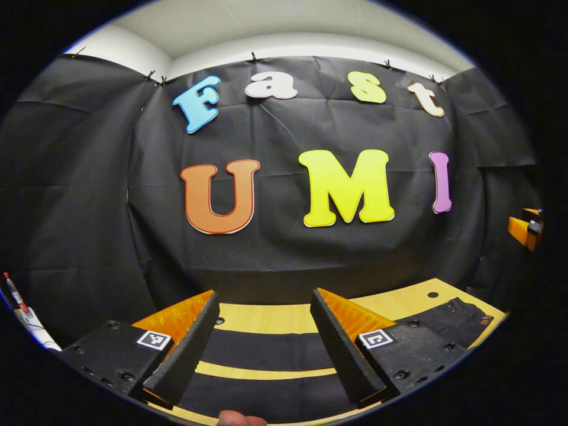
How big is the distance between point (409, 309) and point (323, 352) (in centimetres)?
35.4

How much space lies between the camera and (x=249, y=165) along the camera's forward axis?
0.650 metres

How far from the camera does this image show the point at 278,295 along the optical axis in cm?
63.0

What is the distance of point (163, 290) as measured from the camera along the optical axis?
64.0 centimetres

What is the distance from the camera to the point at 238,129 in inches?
25.84

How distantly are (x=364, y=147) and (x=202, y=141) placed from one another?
2.069 feet

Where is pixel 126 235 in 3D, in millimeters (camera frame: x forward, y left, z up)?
(570, 640, -100)

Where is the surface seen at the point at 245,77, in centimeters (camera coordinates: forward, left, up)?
(64.9, 15.8, 71.8)

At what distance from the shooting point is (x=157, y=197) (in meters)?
0.631

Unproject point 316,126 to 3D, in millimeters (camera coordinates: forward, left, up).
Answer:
(629, -125, 364)

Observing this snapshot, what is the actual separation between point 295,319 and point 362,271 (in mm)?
306

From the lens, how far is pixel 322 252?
618 millimetres

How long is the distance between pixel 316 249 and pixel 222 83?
92.1cm

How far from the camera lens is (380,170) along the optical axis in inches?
24.37

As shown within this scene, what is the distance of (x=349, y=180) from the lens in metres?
0.622

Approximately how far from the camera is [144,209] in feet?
2.035

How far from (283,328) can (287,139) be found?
715 mm

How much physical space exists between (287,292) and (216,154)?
0.643 m
